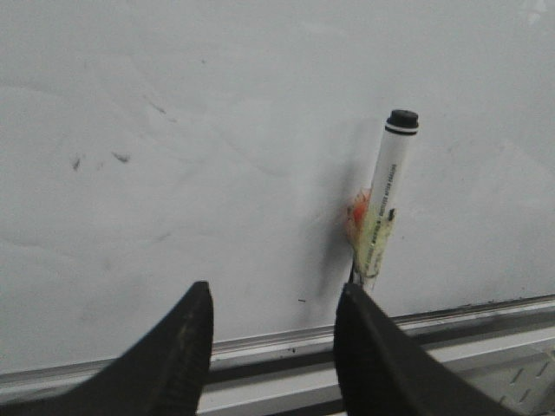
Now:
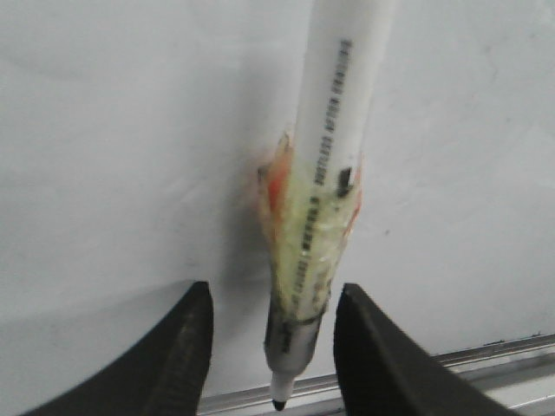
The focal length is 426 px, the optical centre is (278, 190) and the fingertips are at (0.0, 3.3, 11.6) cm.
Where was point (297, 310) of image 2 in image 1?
[367, 270]
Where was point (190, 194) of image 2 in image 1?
[316, 220]
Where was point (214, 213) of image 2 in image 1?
[325, 228]
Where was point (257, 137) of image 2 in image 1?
[347, 193]
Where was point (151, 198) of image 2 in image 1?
[301, 223]
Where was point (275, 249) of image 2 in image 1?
[357, 243]
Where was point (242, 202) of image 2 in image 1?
[337, 222]
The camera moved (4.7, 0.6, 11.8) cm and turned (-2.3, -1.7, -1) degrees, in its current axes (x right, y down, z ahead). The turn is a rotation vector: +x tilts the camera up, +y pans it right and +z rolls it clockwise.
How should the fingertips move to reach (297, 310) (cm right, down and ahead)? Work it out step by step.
Match in image 1: (367, 270)
Lens distortion: small
Without the rotation = (367, 270) rotated by (2.3, 1.7, 1) degrees = (378, 255)
Disparity in x = 378 - 297 = 81 px
Pixels from centre = 378 - 278 = 100 px
Depth = (focal length × move right - pixels from centre × move ahead) / disparity = (426 × 4.7 - 100 × 11.8) / 81 = (2002.2 - 1180) / 81 = 822.2 / 81 = 10.2 cm
Right of the camera = (x - centre x) × depth / focal length = (297 - 278) × 10.2 / 426 = 0.5 cm
Down from the camera = (y - centre y) × depth / focal length = (310 - 190) × 10.2 / 426 = 2.9 cm
From the fingertips = (right, down, depth) - fingertips = (0.5, 2.9, 10.2) - (0.0, 3.3, 11.6) = (0.5, -0.4, -1.4) cm
Between the fingers? maybe
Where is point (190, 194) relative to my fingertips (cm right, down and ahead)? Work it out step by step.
Match in image 1: (316, 220)
Lens distortion: small
Without the rotation = (316, 220) rotated by (2.3, 1.7, 1) degrees = (328, 204)
Disparity in x = 328 - 190 = 138 px
Pixels from centre = 328 - 278 = 50 px
Depth = (focal length × move right - pixels from centre × move ahead) / disparity = (426 × 4.7 - 50 × 11.8) / 138 = (2002.2 - 590) / 138 = 1412.2 / 138 = 10.2 cm
Right of the camera = (x - centre x) × depth / focal length = (190 - 278) × 10.2 / 426 = -2.1 cm
Down from the camera = (y - centre y) × depth / focal length = (194 - 190) × 10.2 / 426 = 0.1 cm
From the fingertips = (right, down, depth) - fingertips = (-2.1, 0.1, 10.2) - (0.0, 3.3, 11.6) = (-2.1, -3.2, -1.4) cm
Between the fingers? no
